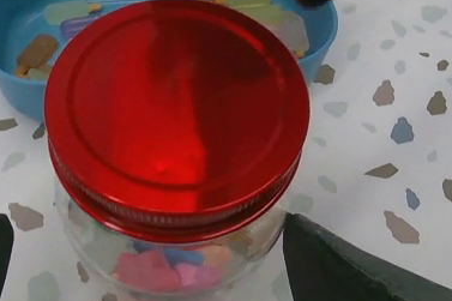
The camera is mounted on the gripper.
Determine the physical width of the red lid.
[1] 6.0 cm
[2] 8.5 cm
1
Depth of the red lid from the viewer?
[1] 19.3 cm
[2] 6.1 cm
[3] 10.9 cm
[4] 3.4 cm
3
